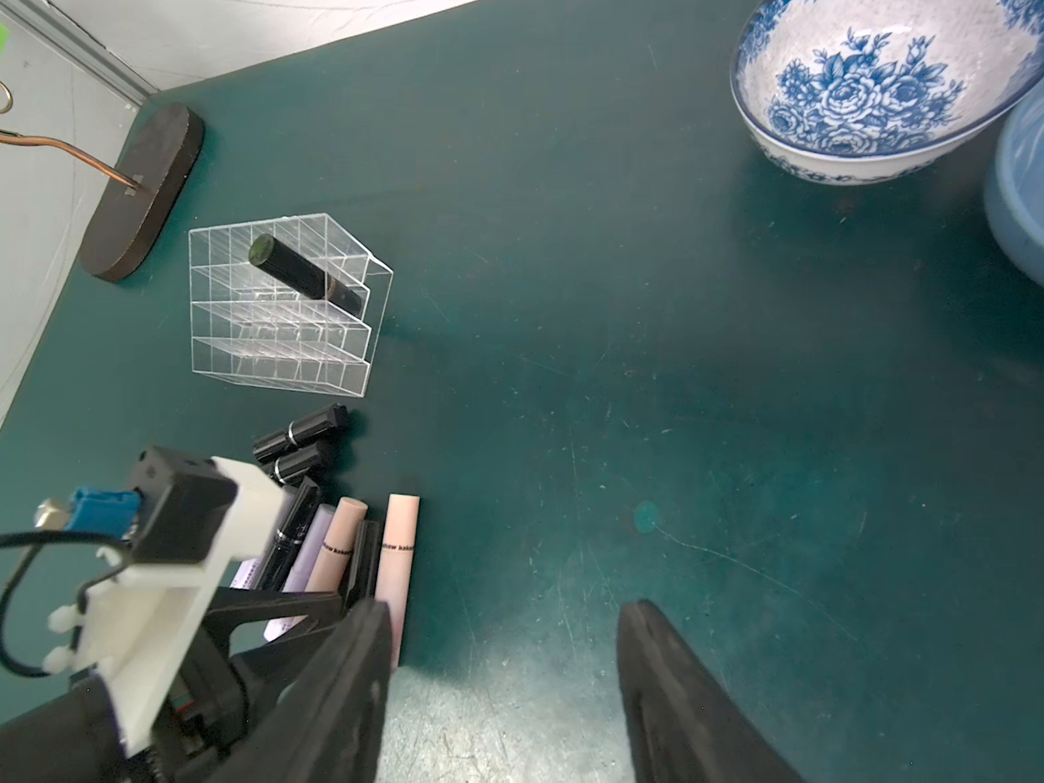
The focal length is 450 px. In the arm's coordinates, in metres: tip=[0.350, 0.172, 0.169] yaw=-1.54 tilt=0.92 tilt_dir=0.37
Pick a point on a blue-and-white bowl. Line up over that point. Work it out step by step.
Blue-and-white bowl: pixel (879, 69)
Going straight down, the gripper lands at: (618, 593)
Error right in the picture ~ 0.158 m
Error up in the picture ~ 0.236 m
Picture right, in the arm's axes = (cos(yaw), sin(yaw)) = (cos(-1.54), sin(-1.54)) = (0.031, -1.000)
Picture up, in the arm's axes = (-sin(yaw), cos(yaw)) = (1.000, 0.031)
Move = error right * picture right + error up * picture up = 0.158 * (0.031, -1.000) + 0.236 * (1.000, 0.031) = (0.241, -0.151) m
Target = tip + move = (0.350, 0.172) + (0.241, -0.151) = (0.591, 0.021) m
Length of the move = sqrt(0.241**2 + (-0.151)**2) = 0.284 m
Already lined up (within 0.02 m)? 0.284 >= 0.02, so no
